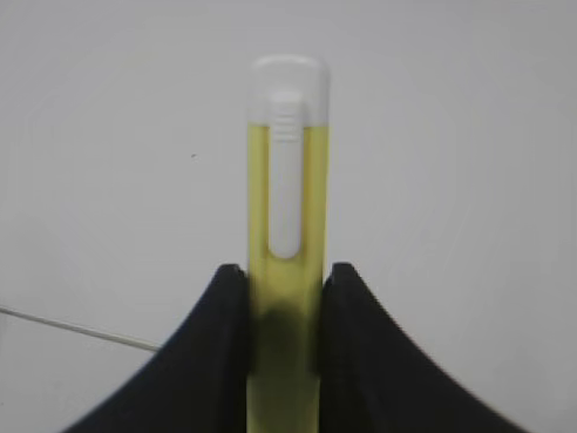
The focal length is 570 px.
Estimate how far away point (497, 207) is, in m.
0.379
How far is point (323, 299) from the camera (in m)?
0.107
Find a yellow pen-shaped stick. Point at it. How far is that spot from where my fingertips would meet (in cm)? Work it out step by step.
Where the fingertips would meet: pixel (281, 281), depth ≈ 12.1 cm
Yellow pen-shaped stick: pixel (289, 97), depth ≈ 10.1 cm
Ahead = object depth − fingertip depth = 10.1 − 12.1 = -2.0 cm
Right of the fingertips ≈ 0.2 cm
Down from the fingertips ≈ -3.6 cm
Total distance = √(ahead² + right² + down²) = √((-2.0)² + 0.2² + (-3.6)²) = 4.1 cm
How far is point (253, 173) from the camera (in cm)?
10.5
